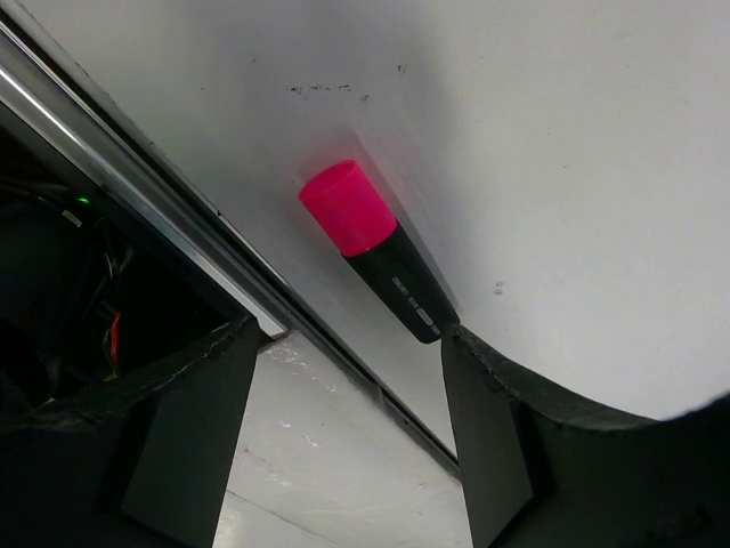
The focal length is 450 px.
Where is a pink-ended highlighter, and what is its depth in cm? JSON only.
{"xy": [340, 199], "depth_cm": 16.5}
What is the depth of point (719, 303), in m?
0.24
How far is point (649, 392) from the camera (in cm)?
29.2
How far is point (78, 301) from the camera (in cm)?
15.2
